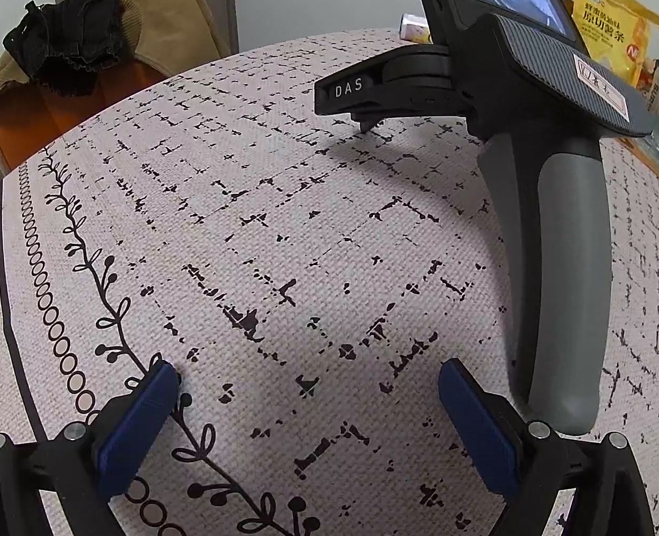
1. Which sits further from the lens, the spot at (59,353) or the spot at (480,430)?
The spot at (59,353)
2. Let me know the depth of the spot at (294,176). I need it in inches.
7.3 in
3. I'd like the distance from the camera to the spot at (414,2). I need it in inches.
30.9 in
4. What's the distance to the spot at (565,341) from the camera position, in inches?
3.2 in
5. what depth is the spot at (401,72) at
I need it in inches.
4.2 in
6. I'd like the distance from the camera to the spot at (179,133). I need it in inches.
8.6 in
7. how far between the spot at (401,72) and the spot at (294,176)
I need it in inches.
3.8 in
